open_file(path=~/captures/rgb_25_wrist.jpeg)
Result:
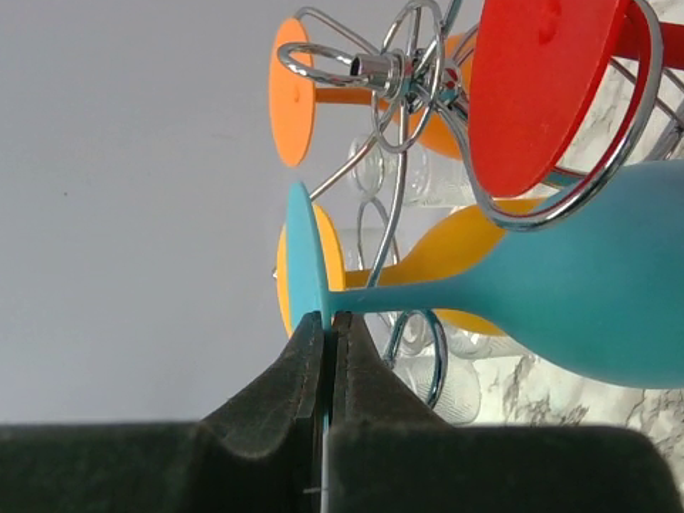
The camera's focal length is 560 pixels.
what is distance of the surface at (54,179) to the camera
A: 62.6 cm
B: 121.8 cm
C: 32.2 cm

A

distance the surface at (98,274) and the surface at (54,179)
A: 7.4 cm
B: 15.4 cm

B

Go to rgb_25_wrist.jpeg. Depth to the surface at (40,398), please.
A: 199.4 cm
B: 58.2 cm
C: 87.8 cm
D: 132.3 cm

C

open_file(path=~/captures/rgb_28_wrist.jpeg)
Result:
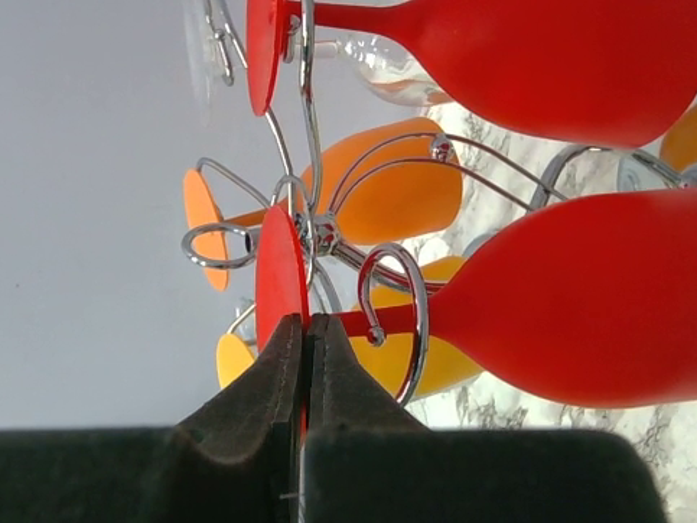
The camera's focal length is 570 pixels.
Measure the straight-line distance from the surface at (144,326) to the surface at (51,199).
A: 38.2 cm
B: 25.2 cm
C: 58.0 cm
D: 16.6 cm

B

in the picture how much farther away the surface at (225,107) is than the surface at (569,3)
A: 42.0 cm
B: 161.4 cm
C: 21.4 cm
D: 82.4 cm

A

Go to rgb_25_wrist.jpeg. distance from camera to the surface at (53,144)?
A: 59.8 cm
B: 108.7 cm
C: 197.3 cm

A

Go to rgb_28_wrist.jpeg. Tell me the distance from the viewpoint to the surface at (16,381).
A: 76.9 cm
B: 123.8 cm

A

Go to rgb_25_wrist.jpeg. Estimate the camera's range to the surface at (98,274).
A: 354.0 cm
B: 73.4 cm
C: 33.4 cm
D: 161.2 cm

B

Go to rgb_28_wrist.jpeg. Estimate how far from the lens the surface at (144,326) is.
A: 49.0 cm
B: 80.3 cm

B

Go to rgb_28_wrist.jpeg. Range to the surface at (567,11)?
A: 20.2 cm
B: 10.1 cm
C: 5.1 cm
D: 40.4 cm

A

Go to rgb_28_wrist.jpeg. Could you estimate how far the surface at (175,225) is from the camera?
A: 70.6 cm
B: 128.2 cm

A

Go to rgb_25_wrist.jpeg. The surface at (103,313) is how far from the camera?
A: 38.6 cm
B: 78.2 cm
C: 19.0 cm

B

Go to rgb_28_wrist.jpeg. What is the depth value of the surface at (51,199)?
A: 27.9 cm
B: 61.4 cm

B

